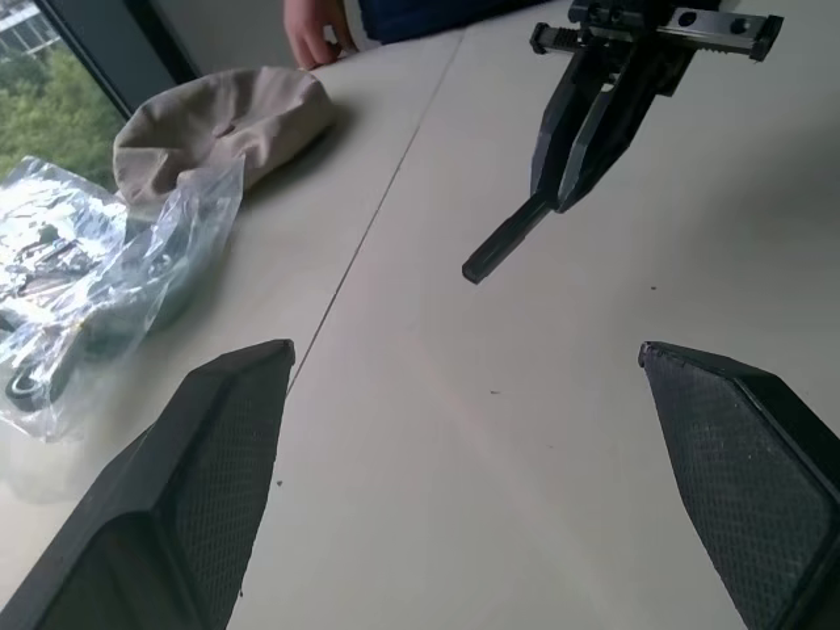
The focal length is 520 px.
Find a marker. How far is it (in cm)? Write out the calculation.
Position in the image: (505, 244)
Endpoints: (466, 278), (546, 198)
Apparent span = sqrt((546 - 466)^2 + (278 - 198)^2) = 113 px
True span ≈ 4.5 cm
Distance = focal length * true span / apparent span = 520 * 4.5 / 113 = 20.7 cm
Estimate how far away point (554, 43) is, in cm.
22.9
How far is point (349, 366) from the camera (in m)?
0.262
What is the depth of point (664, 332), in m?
0.215
